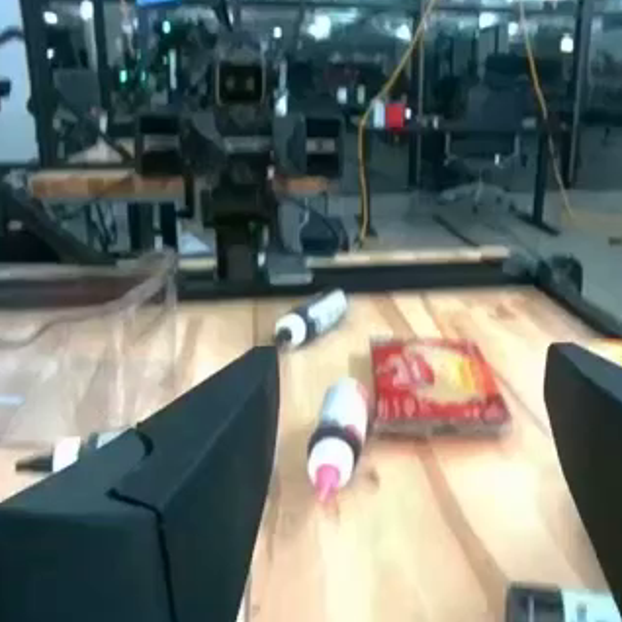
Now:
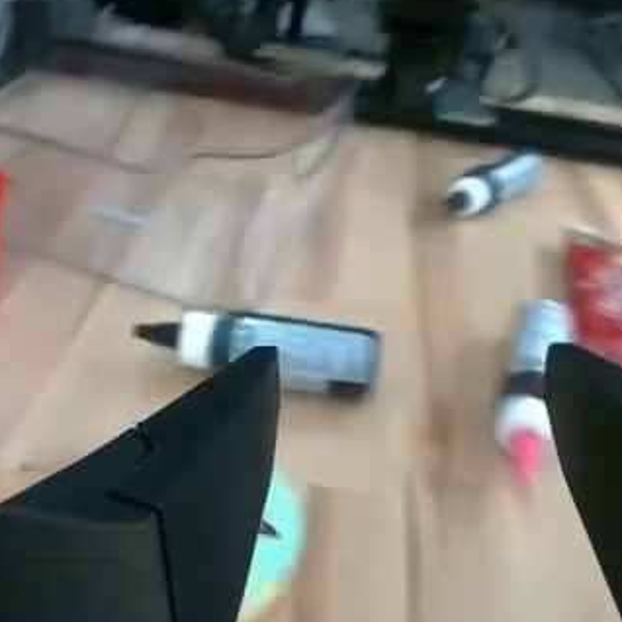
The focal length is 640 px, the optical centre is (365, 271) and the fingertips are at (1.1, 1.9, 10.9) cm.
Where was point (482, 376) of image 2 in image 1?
[302, 446]
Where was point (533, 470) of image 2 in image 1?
[334, 490]
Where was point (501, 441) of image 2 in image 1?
[310, 477]
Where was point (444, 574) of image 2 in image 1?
[269, 579]
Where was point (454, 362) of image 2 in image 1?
[280, 442]
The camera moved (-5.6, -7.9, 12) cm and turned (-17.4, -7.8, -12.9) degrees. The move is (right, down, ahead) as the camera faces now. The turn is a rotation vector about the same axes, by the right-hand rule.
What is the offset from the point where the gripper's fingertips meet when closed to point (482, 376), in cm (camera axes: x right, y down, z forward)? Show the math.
Match in image 1: (302, 446)
Lens distortion: small
Corrected for the turn = (302, 446) rotated by (17.4, 7.8, 12.9) degrees = (375, 240)
Shift in y = 240 − 376 = -136 px
Pixels from centre = 240 − 271 = -31 px
Depth = (focal length × move down − pixels from centre × move ahead) / shift = (640 × (-7.9) − (-31) × 12) / (-136) = (-5056 − (-372)) / (-136) = -4684 / (-136) = 34.4 cm
Right of the camera = (x − centre x) × depth / focal length = (482 − 365) × 34.4 / 640 = 6.3 cm
Down from the camera = (y − centre y) × depth / focal length = (376 − 271) × 34.4 / 640 = 5.6 cm
Offset = (right, down, depth) − fingertips = (6.3, 5.6, 34.4) − (1.1, 1.9, 10.9) = (5.2, 3.7, 23.5) cm
If I closed now, would that point be between the fingertips? no
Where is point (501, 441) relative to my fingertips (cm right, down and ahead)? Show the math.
Match in image 1: (310, 477)
Lens distortion: small
Corrected for the turn = (310, 477) rotated by (17.4, 7.8, 12.9) degrees = (377, 270)
Shift in y = 270 − 441 = -171 px
Pixels from centre = 270 − 271 = -1 px
Depth = (focal length × move down − pixels from centre × move ahead) / shift = (640 × (-7.9) − (-1) × 12) / (-171) = (-5056 − (-12)) / (-171) = -5044 / (-171) = 29.5 cm
Right of the camera = (x − centre x) × depth / focal length = (501 − 365) × 29.5 / 640 = 6.3 cm
Down from the camera = (y − centre y) × depth / focal length = (441 − 271) × 29.5 / 640 = 7.8 cm
Offset = (right, down, depth) − fingertips = (6.3, 7.8, 29.5) − (1.1, 1.9, 10.9) = (5.2, 5.9, 18.6) cm
If I closed now, would that point be between the fingertips? no
